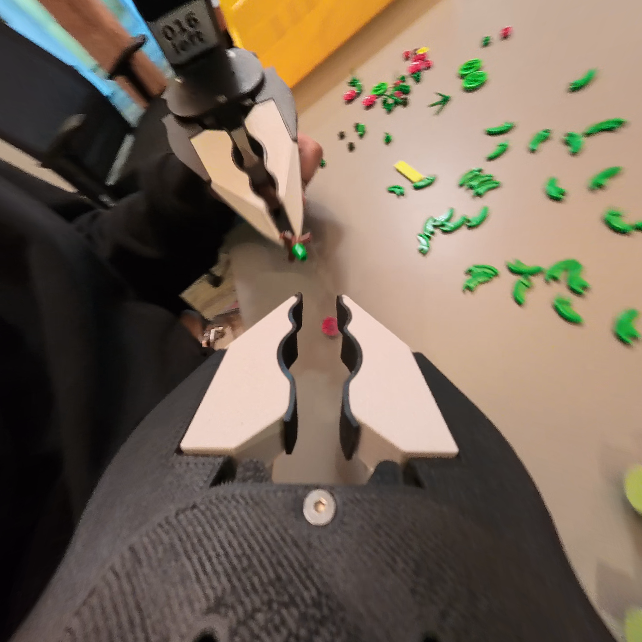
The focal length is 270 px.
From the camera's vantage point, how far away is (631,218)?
153 mm

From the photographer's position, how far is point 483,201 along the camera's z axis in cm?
19.7

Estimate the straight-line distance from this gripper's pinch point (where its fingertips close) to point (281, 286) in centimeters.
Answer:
11.4

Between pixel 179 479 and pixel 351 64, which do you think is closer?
pixel 179 479

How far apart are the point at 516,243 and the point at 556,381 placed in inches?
3.53

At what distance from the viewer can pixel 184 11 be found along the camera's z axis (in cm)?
16.9

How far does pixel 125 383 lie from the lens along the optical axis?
21.8 centimetres

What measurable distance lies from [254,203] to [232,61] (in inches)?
4.77

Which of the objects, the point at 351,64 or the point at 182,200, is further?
the point at 351,64

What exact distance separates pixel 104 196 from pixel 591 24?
1.329 meters

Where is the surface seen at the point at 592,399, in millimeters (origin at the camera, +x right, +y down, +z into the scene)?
(134, 39, 133)

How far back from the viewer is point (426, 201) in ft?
0.721

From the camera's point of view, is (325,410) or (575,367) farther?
(325,410)

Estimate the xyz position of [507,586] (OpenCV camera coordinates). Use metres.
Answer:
(0.028, 0.040, 0.041)

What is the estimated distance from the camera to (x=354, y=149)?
0.284 metres

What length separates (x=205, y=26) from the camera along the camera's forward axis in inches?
7.15

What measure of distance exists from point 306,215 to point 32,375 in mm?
255

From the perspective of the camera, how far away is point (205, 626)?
3.8cm

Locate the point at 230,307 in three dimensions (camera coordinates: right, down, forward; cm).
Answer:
(-12.3, -1.8, 36.6)

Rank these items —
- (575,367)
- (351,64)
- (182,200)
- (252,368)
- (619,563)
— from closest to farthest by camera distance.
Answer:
(252,368)
(619,563)
(575,367)
(182,200)
(351,64)

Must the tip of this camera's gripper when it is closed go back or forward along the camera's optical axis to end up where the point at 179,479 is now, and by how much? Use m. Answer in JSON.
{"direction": "back", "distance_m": 0.095}

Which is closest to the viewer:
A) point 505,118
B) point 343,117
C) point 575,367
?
point 575,367

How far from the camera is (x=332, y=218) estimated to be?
262 millimetres

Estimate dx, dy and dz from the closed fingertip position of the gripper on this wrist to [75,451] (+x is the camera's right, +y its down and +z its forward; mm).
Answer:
(-156, 97, 18)

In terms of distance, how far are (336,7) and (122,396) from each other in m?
0.501

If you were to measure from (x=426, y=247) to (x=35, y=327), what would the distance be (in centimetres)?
29.5

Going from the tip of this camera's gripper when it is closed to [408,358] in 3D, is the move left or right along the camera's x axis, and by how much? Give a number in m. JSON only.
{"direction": "right", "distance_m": 0.029}
